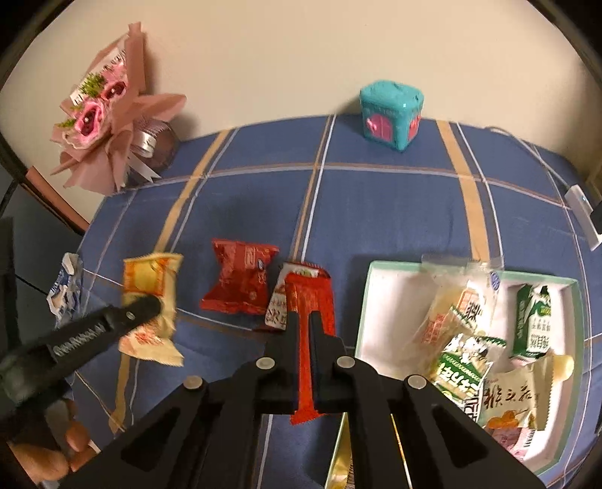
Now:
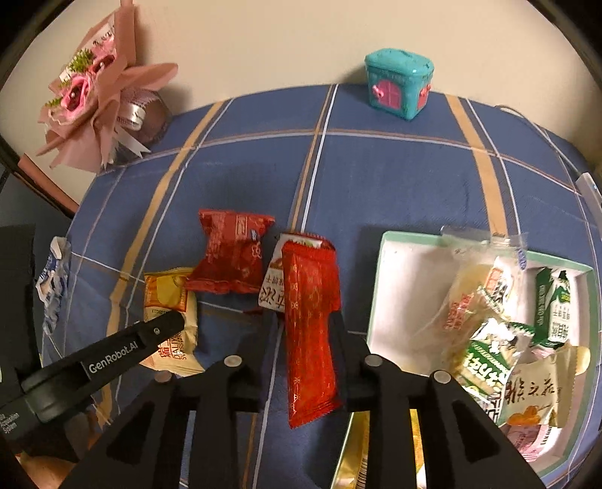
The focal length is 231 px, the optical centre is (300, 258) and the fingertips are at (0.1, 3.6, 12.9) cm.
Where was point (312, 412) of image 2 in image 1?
[310, 413]
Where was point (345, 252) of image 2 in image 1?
[339, 279]
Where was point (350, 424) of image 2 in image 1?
[342, 425]
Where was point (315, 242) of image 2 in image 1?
[312, 271]
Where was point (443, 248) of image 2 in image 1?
[424, 273]
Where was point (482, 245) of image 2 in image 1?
[456, 271]
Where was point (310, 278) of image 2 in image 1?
[308, 302]
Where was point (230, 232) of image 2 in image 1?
[240, 261]
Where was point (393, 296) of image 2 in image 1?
[381, 315]
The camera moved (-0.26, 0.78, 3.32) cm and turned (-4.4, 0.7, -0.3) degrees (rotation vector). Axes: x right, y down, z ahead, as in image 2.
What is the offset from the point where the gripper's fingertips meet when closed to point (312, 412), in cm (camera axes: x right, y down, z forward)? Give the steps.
Match in image 1: (310, 413)
Lens distortion: too large to triangulate
Depth ≈ 11.5 cm
Right of the camera ≈ 0.7 cm
Down from the camera ≈ 9.1 cm
Offset = (right, down, depth) − fingertips = (0.7, 9.1, 11.5) − (0.1, 3.6, 12.9) = (0.6, 5.5, -1.4) cm
Between the fingers? no
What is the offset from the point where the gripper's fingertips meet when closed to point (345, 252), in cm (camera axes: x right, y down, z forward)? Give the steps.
Match in image 1: (339, 279)
Lens distortion: small
Corrected for the turn = (339, 279) rotated by (4.4, -0.7, 0.3) degrees = (336, 261)
Disparity in x = 336 − 345 = -9 px, too small to triangulate
Depth ≈ 19.7 cm
Right of the camera = (x − centre x) × depth / focal length = (345 − 300) × 19.7 / 231 = 3.8 cm
Down from the camera = (y − centre y) × depth / focal length = (252 − 258) × 19.7 / 231 = -0.5 cm
Offset = (right, down, depth) − fingertips = (3.8, -0.5, 19.7) − (0.1, 3.6, 12.9) = (3.7, -4.1, 6.8) cm
Between the fingers? no
